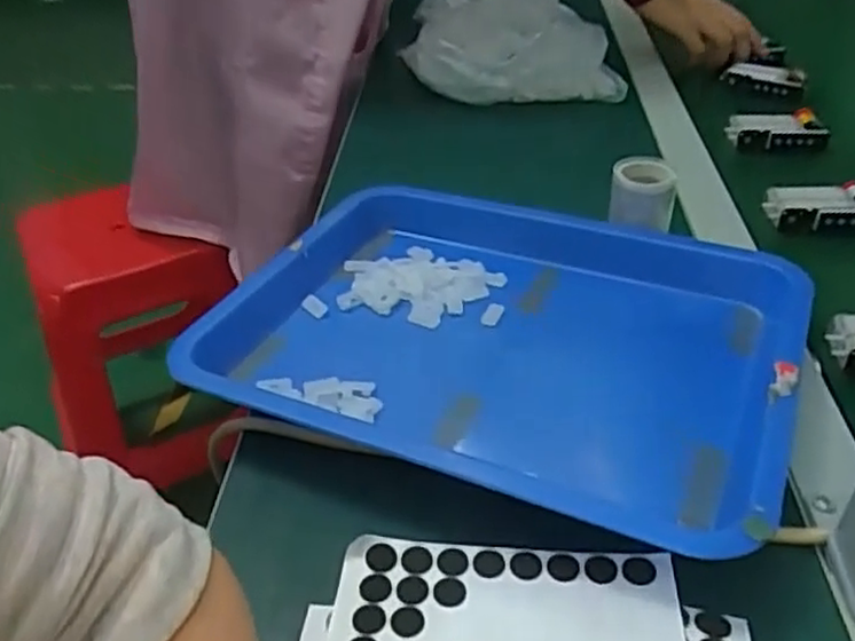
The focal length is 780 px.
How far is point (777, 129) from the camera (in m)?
0.723
